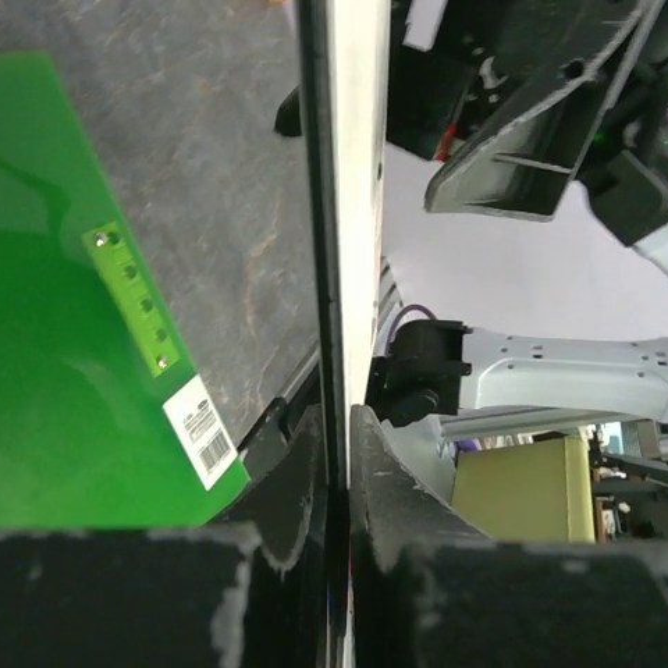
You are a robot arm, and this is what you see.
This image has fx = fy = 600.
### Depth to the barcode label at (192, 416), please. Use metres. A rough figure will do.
0.42

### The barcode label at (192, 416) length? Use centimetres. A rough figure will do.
7

